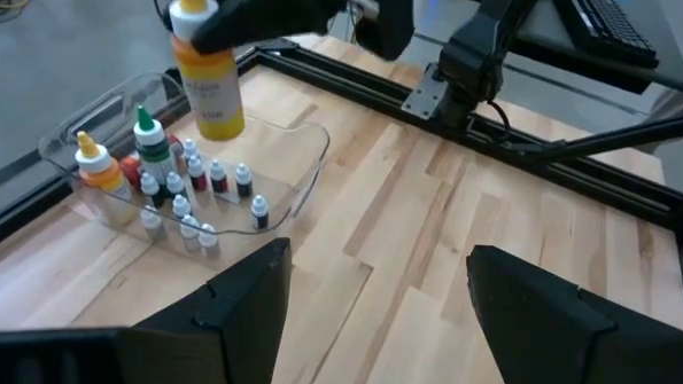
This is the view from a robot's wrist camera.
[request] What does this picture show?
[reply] It shows a robot workspace where a black gripper holds a yellow bottle over a clear bin of bottles on a wooden table.
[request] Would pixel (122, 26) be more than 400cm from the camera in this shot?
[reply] No
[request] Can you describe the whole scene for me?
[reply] A clear plastic bin on a striped wooden tabletop holds a group of small white-capped bottles and a few larger ones. Above it, a black robotic gripper holds a bottle of yellow liquid, and two black gripper fingers reach in from the bottom of the view. Black metal rails run along the table, with a grey floor and a keyboard visible beyond.
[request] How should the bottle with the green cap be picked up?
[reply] Gently around its body, keeping it upright.
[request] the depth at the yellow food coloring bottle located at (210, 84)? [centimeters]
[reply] Around 24.1cm
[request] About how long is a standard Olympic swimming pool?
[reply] An Olympic swimming pool is 50 metres long.
